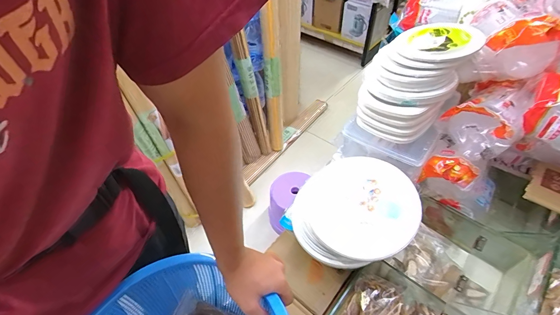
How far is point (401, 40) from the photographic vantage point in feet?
2.02

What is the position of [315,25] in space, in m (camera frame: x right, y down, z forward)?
(0.261, -0.986, 2.267)

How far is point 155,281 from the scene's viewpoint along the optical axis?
1.664ft

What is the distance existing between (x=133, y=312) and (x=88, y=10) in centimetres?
48.9

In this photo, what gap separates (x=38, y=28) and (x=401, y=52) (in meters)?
0.58

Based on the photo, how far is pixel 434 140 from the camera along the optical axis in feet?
2.07

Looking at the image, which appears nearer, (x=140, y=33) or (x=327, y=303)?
(x=140, y=33)

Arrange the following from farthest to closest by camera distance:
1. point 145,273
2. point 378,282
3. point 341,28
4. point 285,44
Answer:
point 341,28, point 285,44, point 378,282, point 145,273

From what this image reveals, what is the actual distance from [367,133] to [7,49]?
1.999 ft

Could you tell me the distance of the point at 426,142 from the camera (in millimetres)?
634

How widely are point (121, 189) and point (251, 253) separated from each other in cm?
21.3

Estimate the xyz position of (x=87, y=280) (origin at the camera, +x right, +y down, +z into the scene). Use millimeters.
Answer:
(-258, 165, 408)

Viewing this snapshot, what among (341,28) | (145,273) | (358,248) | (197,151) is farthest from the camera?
(341,28)

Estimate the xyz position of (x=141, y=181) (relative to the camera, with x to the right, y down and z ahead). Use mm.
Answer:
(-207, 36, 457)

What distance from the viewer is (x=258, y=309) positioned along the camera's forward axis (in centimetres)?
44.6

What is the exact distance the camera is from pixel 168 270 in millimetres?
512

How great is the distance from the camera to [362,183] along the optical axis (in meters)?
0.62

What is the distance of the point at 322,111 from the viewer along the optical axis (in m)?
1.84

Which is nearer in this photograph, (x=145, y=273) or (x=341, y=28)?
(x=145, y=273)

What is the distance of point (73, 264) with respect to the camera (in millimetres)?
380

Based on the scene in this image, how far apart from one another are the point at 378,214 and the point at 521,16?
1.428 ft

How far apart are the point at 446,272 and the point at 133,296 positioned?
608mm

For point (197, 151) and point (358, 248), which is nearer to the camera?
point (197, 151)
